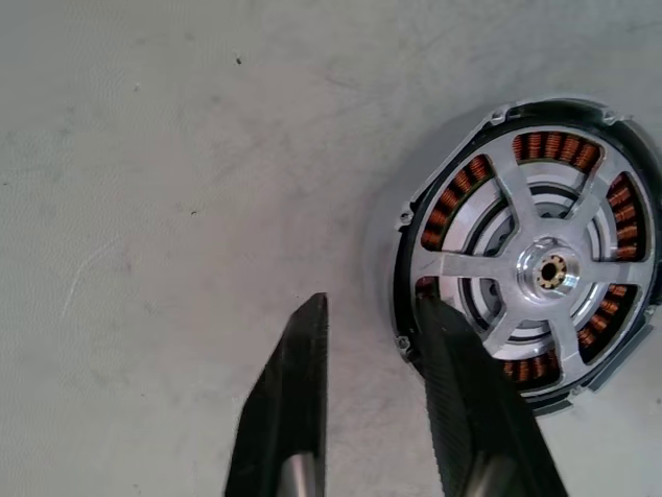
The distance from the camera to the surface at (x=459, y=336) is 79 millimeters.
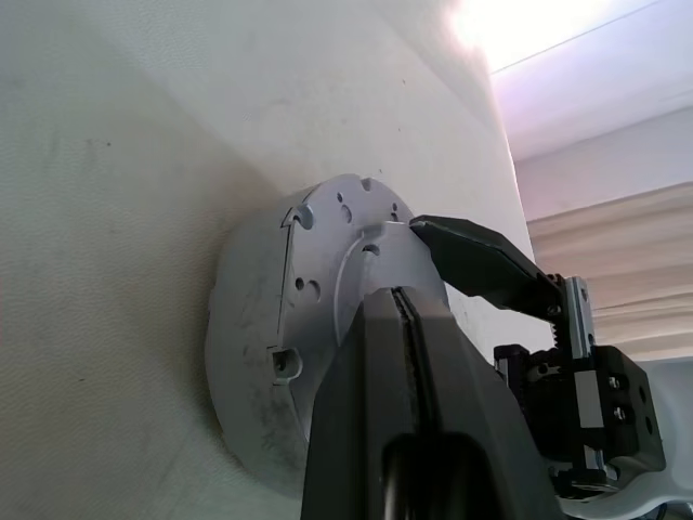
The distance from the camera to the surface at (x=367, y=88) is 251 millimeters.
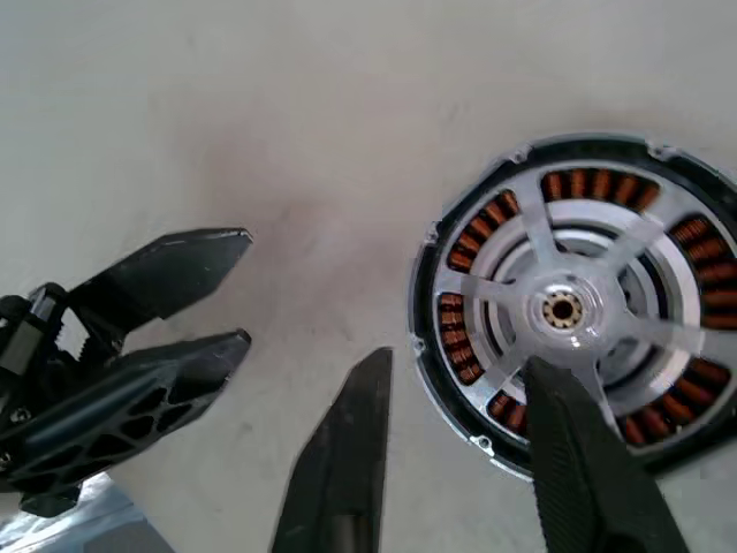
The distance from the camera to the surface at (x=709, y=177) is 97 millimeters.
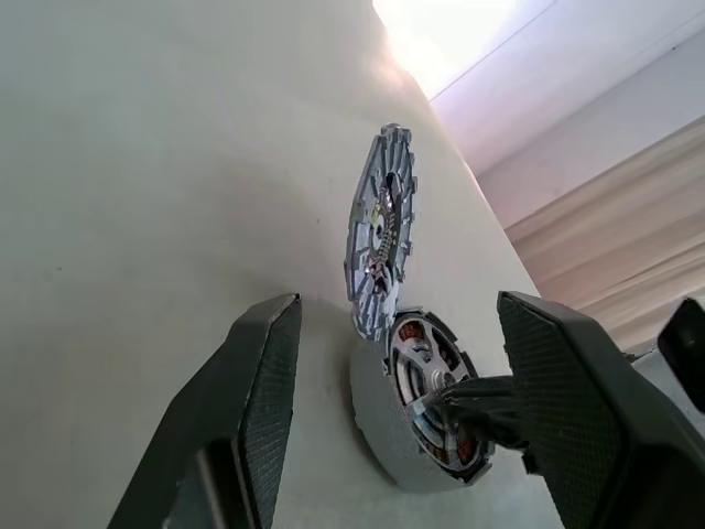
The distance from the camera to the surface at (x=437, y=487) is 202 millimeters.
